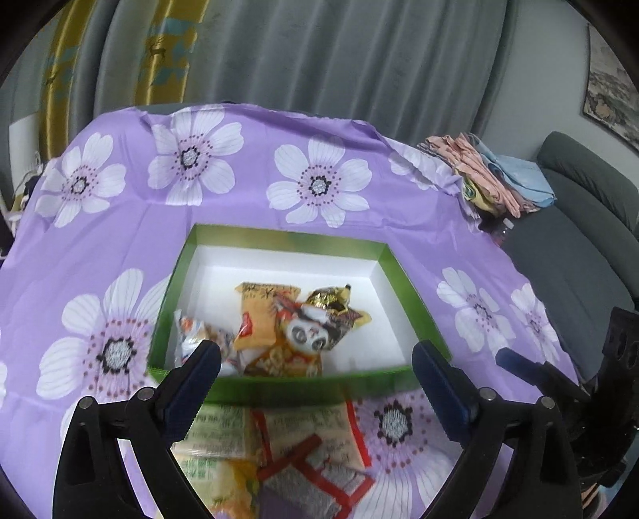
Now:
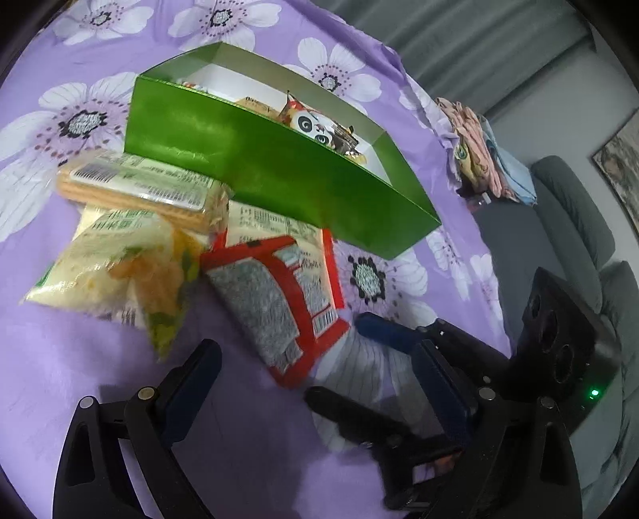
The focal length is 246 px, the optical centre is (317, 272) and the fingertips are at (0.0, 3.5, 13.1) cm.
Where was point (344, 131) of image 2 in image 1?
[338, 312]
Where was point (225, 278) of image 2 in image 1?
[277, 485]
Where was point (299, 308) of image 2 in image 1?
[331, 489]
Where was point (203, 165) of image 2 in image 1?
[231, 399]
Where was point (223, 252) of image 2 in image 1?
[271, 465]
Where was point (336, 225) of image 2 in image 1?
[359, 389]
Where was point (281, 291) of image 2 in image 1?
[315, 485]
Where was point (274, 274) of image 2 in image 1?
[308, 476]
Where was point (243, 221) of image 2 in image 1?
[278, 432]
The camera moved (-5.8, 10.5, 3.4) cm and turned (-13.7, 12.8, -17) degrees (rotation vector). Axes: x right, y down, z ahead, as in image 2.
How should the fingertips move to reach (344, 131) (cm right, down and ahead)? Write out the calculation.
Same point in image 1: (338, 312)
Lens distortion: too large to triangulate
Estimated depth ≈ 19.3 cm
Right of the camera ≈ 2.4 cm
Down from the camera ≈ -12.5 cm
Offset = (right, down, depth) - fingertips = (2.4, -12.5, 19.3) - (0.0, 3.5, 13.1) = (2.4, -16.0, 6.2) cm
If I closed now, would that point be between the fingertips? no
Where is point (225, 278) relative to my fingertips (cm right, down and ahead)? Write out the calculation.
Same point in image 1: (277, 485)
Lens distortion: too large to triangulate
Estimated depth ≈ 11.8 cm
Right of the camera ≈ -4.6 cm
Down from the camera ≈ 0.3 cm
Offset = (right, down, depth) - fingertips = (-4.6, 0.3, 11.8) - (0.0, 3.5, 13.1) = (-4.6, -3.2, -1.3) cm
If I closed now, would that point be between the fingertips? no
